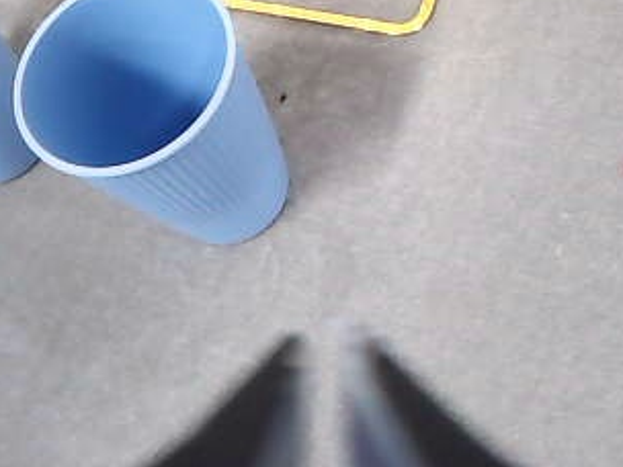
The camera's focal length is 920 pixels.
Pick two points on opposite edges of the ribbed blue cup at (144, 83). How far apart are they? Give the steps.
Real size ≈ 10.3 cm
Endpoints: (39, 31), (281, 152)
Apparent size = √((281 - 39)² + (152 - 31)²) = 271 px
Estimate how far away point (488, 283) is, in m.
0.372
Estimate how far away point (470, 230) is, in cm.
38.3
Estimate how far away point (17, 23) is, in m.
0.491
